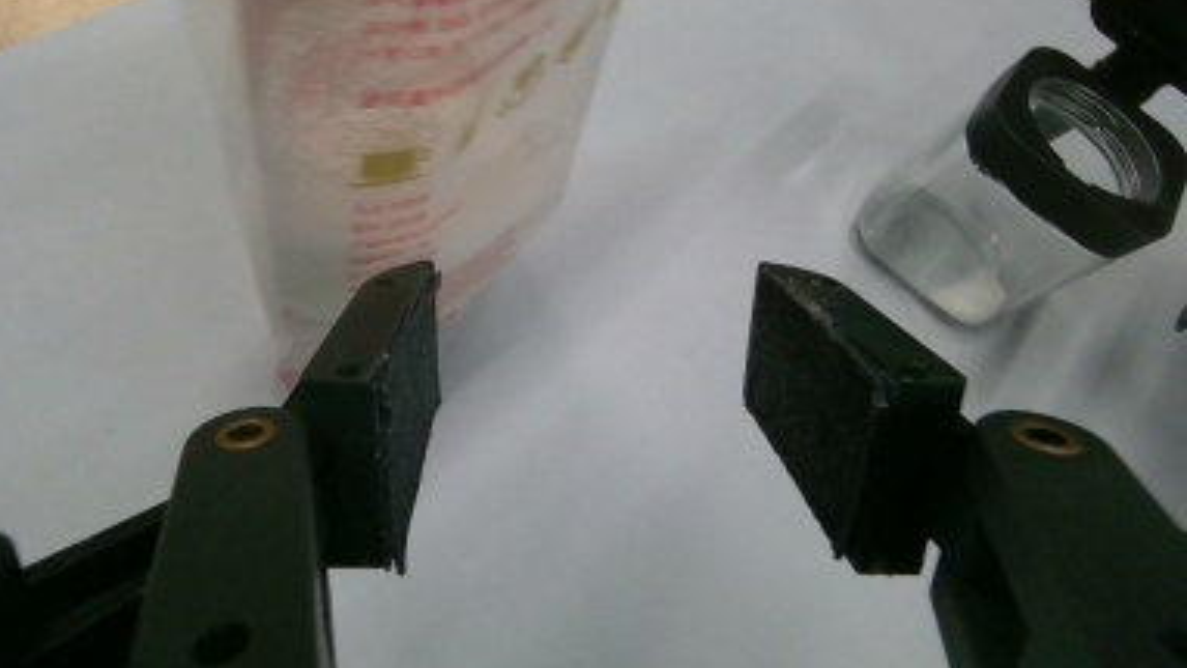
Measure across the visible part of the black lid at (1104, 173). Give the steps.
Actual span ≈ 7.5 cm
Endpoints: (992, 90), (1172, 223)
Span in pixels = √((1172 - 992)² + (223 - 90)²) = 224 px
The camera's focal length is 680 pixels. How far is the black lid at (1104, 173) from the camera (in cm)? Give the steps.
Depth = focal length × actual span / span in pixels = 680 × 7.5 / 224 = 22.8 cm
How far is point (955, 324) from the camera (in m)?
0.300
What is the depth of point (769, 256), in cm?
28.9
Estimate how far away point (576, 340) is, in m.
0.248
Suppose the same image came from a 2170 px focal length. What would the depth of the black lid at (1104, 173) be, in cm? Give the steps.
Depth = focal length × actual span / span in pixels = 2170 × 7.5 / 224 = 72.7 cm
